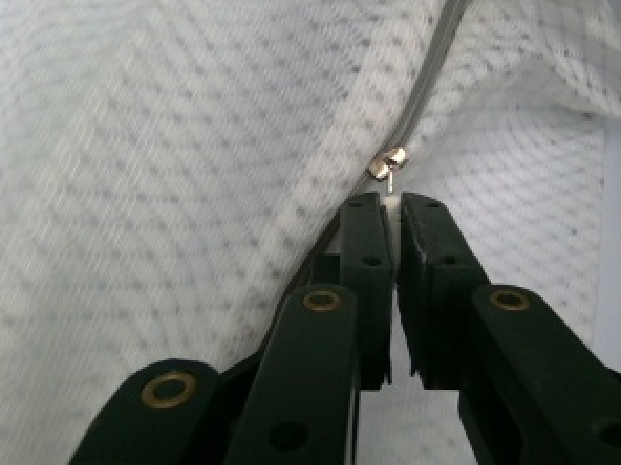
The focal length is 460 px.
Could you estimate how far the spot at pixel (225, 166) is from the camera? Roughly 12.3 centimeters
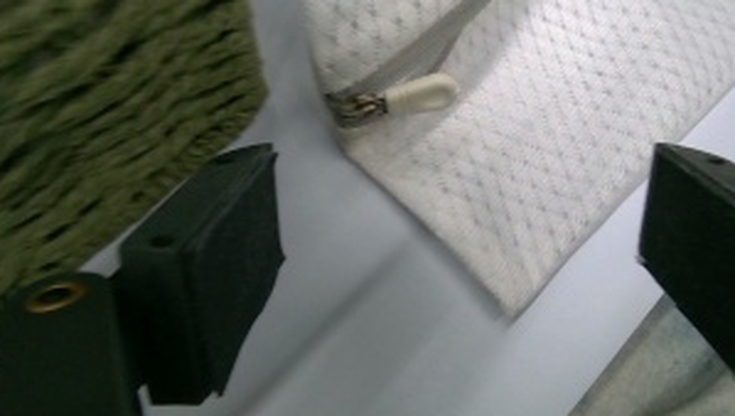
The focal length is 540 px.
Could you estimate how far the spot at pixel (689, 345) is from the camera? Roughly 20.9 centimeters
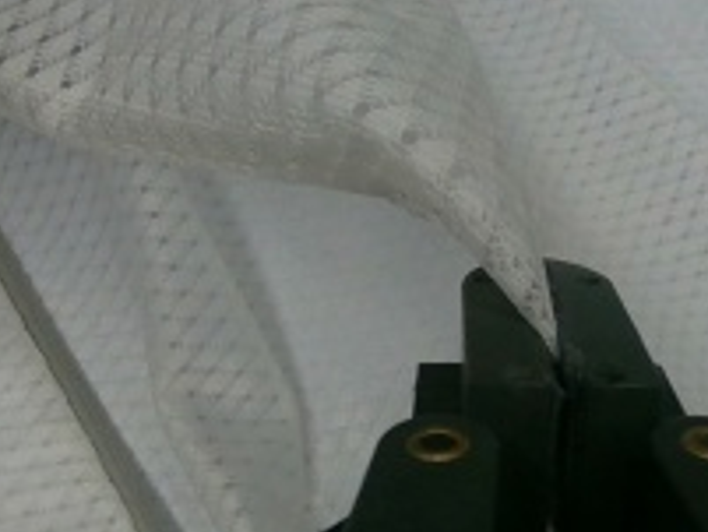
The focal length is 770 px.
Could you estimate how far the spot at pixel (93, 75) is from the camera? Roughly 17.2 centimeters
